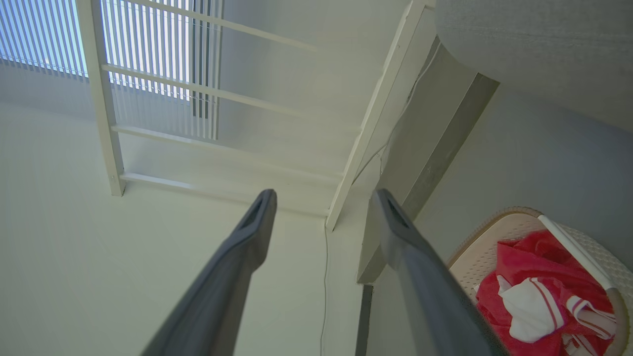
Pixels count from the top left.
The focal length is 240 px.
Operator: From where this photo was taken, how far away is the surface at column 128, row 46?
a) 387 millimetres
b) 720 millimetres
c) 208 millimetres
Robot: b
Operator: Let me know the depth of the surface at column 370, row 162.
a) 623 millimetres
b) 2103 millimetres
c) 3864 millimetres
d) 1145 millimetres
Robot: d
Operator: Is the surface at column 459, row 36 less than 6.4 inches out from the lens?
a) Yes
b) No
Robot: b
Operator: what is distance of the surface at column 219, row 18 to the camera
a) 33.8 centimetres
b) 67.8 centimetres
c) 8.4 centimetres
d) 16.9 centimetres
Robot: b
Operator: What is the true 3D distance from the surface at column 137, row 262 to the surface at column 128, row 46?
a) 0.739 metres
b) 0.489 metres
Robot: a
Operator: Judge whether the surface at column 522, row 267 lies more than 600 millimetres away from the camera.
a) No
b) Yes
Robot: a
